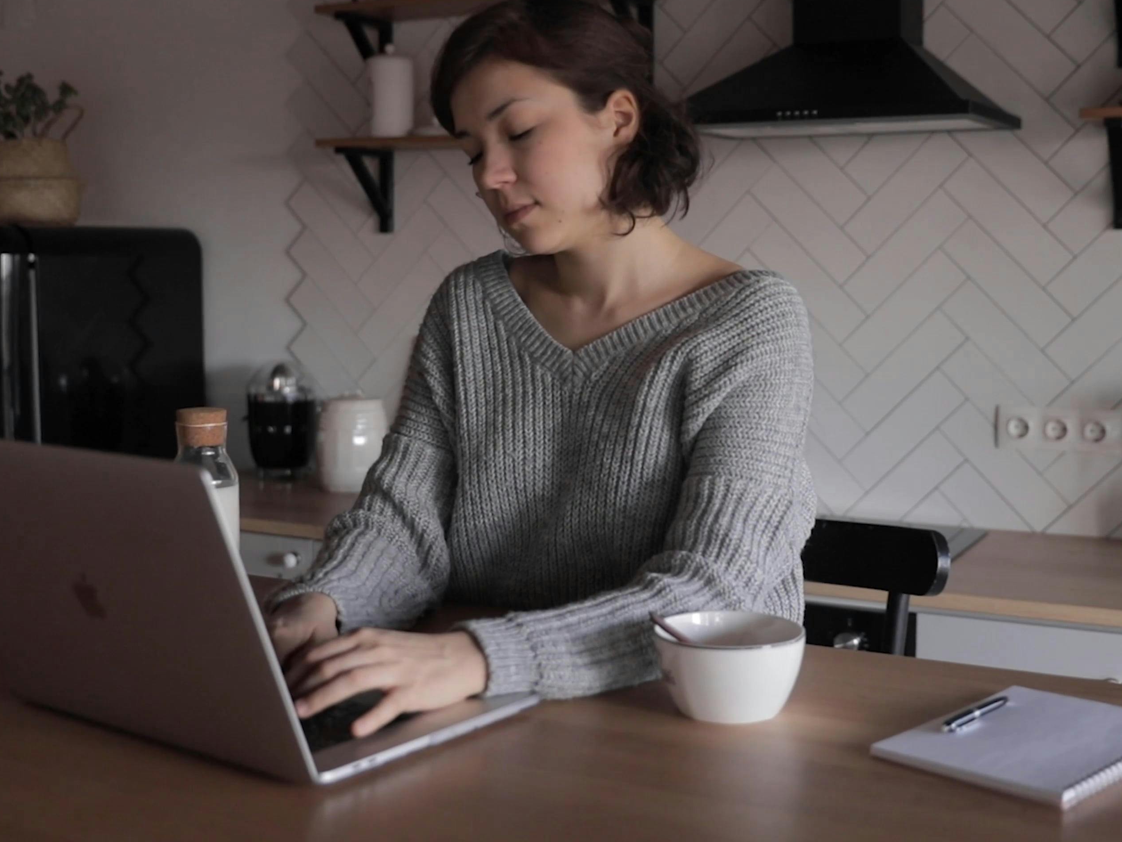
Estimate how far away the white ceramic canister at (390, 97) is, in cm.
297.7
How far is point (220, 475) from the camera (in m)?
1.308
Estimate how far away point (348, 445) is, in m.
2.965
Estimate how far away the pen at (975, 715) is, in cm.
98.1
